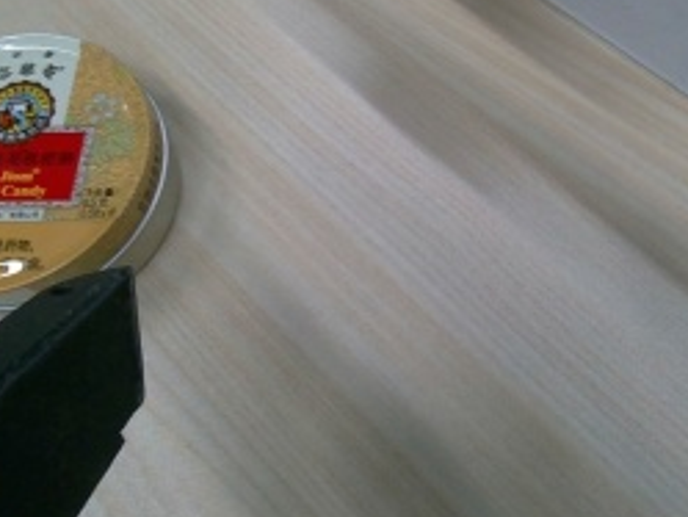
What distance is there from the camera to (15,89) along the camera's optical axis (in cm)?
14.8

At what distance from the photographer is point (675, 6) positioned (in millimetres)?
171

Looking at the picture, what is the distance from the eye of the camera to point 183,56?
17.7 centimetres

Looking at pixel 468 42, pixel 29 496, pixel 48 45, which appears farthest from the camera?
pixel 468 42

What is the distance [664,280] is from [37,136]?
154 mm

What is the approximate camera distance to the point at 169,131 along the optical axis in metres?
0.168

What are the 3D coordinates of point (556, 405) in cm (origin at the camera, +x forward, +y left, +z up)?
(13.6, -4.9, -3.3)

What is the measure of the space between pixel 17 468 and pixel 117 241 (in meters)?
0.081

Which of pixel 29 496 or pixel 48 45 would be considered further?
pixel 48 45

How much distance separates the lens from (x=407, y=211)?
155 mm

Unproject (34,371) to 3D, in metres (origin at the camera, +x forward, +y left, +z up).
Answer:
(0.064, 0.032, -0.012)

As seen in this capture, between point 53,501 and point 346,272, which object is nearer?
point 53,501

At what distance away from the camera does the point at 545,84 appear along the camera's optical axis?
0.541ft

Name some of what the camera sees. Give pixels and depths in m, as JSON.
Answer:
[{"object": "tin", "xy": [12, 167], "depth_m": 0.141}]

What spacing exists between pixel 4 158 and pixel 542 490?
0.470ft

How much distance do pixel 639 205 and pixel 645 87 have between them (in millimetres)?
37

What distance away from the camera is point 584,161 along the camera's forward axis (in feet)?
0.513

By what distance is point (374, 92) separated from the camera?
16.8 cm
